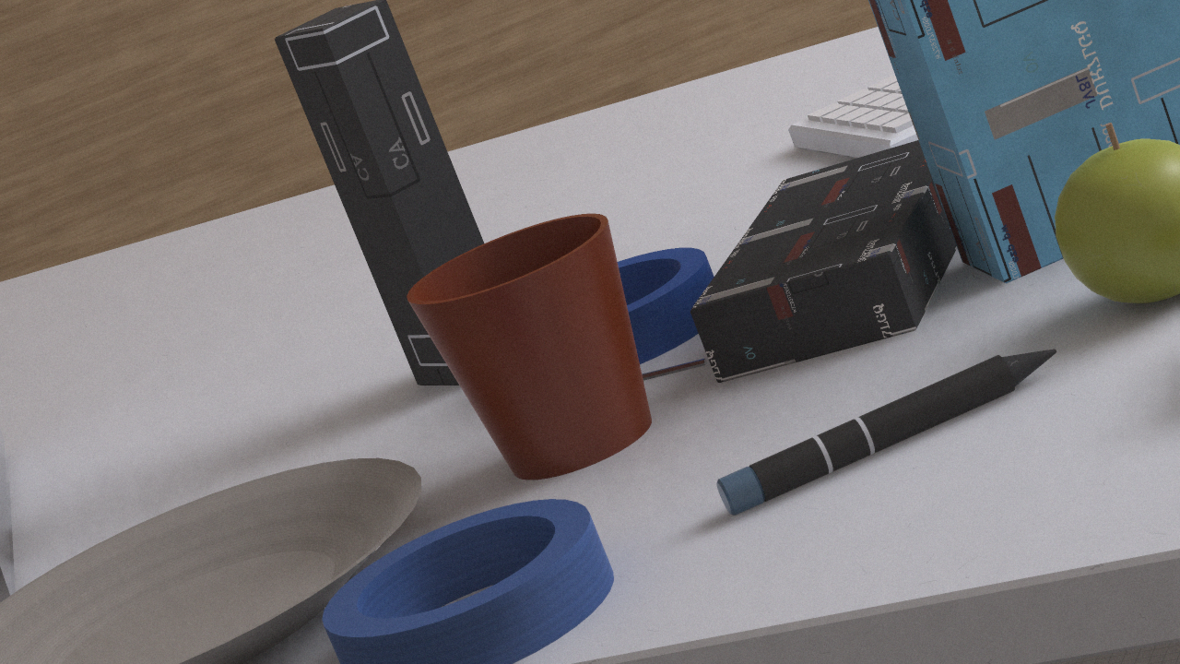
the camera and the marker at (x=876, y=430) less than 8 ft apart? Answer yes or no.
Yes

the camera and the spot at pixel (x=460, y=474) less than 2 ft apart? Answer yes or no.
No

the camera and the box at (x=383, y=160) less than 6 ft apart? Answer yes or no.
Yes

the camera and the spot at pixel (x=187, y=547) less than 2 ft apart? Answer yes or no.
No

the camera and the spot at pixel (x=733, y=223) less than 12 ft apart? Answer yes or no.
Yes

